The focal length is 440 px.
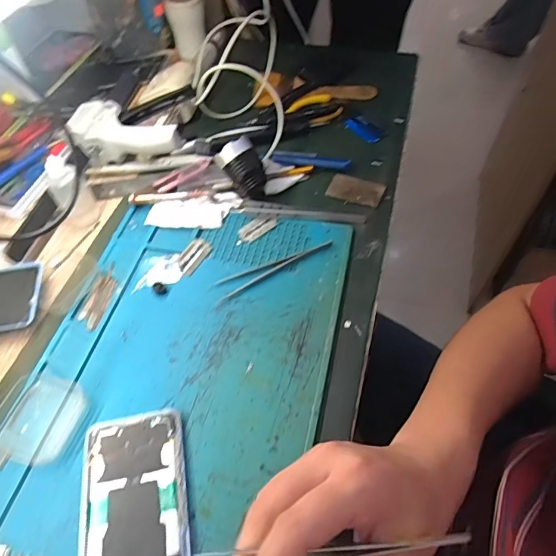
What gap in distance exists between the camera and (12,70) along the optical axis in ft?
1.852

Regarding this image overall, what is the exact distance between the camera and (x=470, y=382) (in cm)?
34.7

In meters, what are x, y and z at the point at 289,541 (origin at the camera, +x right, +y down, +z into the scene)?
(0.005, 0.120, 0.199)

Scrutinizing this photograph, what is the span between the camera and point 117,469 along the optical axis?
1.068 feet

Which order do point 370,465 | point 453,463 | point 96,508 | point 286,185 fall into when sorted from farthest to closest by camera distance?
1. point 286,185
2. point 96,508
3. point 453,463
4. point 370,465

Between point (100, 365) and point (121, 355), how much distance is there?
0.062 ft

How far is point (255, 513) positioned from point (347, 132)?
1.497ft

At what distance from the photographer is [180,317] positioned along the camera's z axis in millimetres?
407

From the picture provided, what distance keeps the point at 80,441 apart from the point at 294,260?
0.242 m

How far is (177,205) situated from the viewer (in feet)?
1.599

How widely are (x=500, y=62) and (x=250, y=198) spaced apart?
2069 millimetres

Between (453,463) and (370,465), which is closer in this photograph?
(370,465)

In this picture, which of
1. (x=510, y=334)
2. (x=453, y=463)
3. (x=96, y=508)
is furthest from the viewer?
(x=510, y=334)

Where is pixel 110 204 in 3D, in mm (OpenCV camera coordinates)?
(-193, -85, 504)

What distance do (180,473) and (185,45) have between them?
0.612 m

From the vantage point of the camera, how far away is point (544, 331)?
0.373 metres

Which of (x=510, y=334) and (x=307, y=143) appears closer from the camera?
(x=510, y=334)

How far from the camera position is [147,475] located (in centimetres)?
32.2

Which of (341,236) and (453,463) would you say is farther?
(341,236)

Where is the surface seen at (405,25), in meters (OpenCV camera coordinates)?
(0.400, -0.791, 1.372)

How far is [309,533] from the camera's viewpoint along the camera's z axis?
202 millimetres

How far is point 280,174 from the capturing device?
0.509 m

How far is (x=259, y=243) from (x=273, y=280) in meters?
0.049
